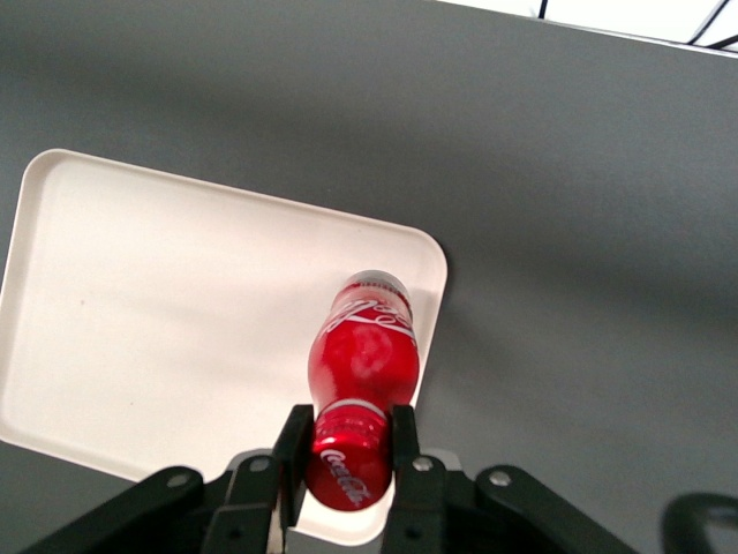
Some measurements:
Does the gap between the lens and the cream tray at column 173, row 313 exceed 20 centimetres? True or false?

True

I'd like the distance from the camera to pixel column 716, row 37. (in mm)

About 347 millimetres.

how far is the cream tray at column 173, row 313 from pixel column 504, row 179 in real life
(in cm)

Looks like 30.6 centimetres.

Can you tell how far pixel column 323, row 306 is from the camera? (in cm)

Close to 37.8 centimetres.

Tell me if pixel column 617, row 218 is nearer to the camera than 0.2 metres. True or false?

False

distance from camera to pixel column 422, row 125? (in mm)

Roughly 366 millimetres from the viewpoint.

